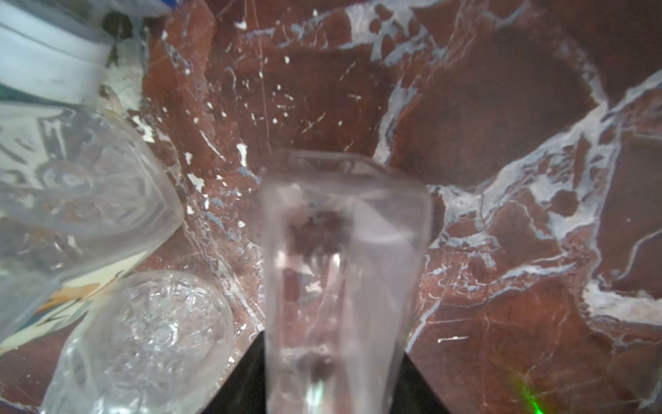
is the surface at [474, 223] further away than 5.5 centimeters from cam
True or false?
true
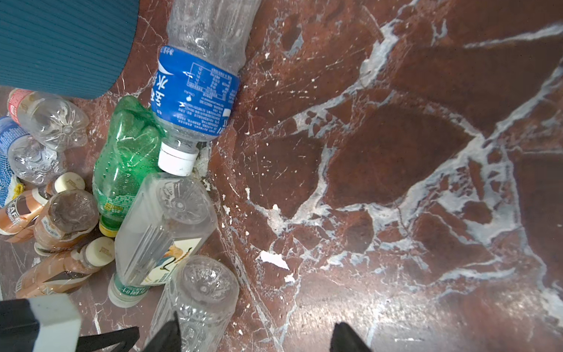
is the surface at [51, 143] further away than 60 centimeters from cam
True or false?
false
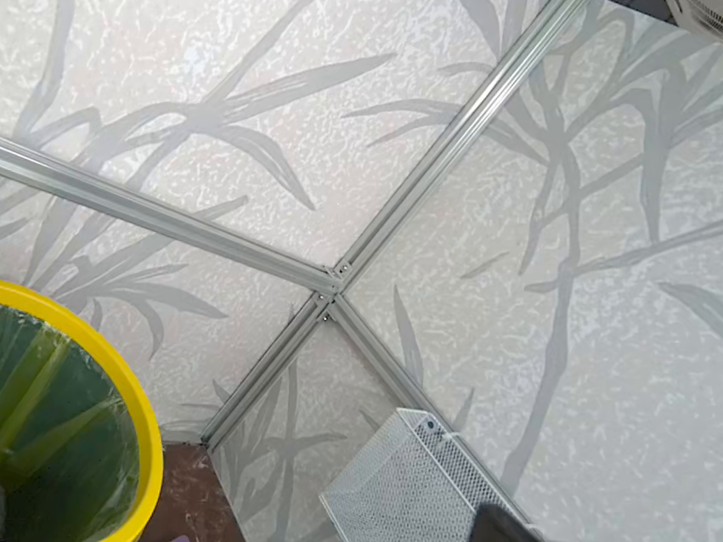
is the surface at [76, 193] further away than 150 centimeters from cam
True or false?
false
